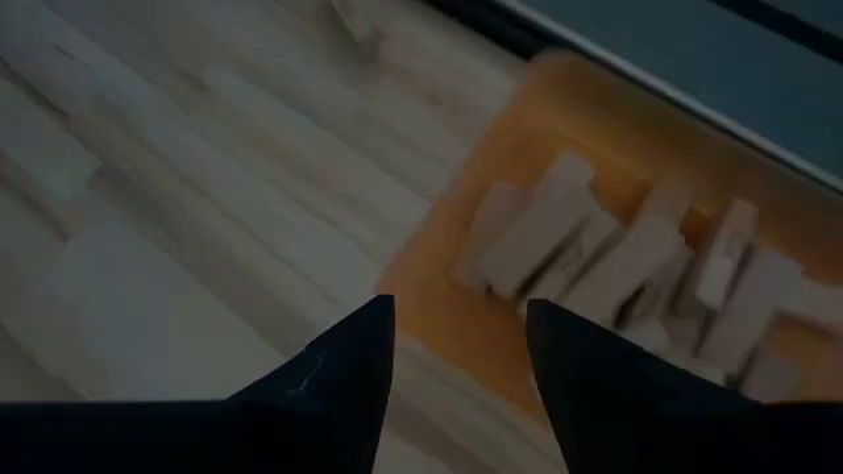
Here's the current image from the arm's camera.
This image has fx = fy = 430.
1. Can you tell if the tan wooden block near x=505, y=202 is to the right of your hand?
Yes.
2. Camera directions only: what left/right, up/down and forward/back move takes the tan wooden block near x=505, y=202 to the orange tray near x=577, y=111? A rough figure will do.
5 cm to the right, 6 cm up, 1 cm forward.
